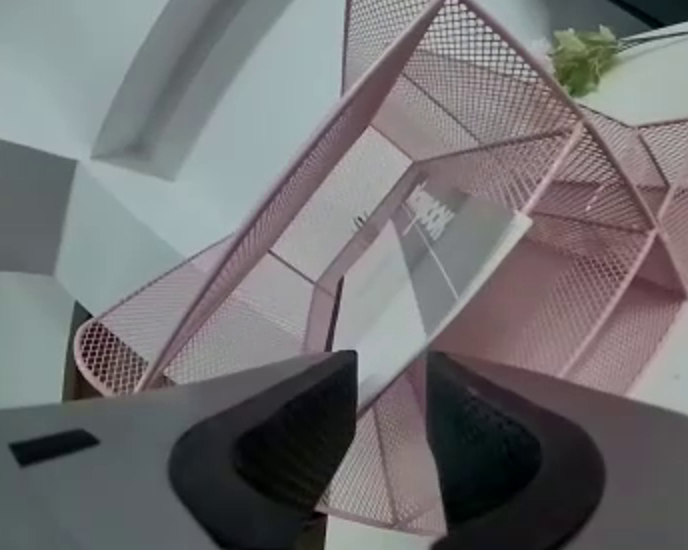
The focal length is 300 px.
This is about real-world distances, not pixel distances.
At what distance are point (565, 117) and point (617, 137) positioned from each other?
4.87 inches

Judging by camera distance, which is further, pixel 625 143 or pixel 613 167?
pixel 625 143

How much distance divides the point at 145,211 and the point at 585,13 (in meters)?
1.18

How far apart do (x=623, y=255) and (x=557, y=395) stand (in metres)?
0.12

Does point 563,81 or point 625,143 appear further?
point 563,81

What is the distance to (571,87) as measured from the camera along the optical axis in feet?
1.13

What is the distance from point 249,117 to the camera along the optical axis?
65.4cm

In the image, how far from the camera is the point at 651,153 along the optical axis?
145 mm

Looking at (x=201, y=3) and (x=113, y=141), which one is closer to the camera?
(x=201, y=3)

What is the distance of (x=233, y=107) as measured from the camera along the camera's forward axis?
2.123 ft

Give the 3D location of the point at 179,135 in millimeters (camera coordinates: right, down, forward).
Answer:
(-444, -344, 695)

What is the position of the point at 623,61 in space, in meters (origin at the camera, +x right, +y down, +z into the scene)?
(0.432, -0.312, 0.272)

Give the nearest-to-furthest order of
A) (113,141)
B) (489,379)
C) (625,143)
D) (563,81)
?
(489,379) → (625,143) → (563,81) → (113,141)

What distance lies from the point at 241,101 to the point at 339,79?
0.25m

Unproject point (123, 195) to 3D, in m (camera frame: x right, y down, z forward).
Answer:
(-0.514, -0.159, 0.612)

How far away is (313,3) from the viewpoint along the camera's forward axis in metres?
0.51

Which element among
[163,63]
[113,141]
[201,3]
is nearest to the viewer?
[201,3]

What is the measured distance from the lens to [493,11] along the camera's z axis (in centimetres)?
46.6

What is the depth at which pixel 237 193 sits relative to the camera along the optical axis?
0.75 metres

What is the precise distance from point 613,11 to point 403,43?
90.4cm

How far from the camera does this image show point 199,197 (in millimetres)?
766

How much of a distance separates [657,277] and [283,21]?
2.610 feet

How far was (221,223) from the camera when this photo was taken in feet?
2.59
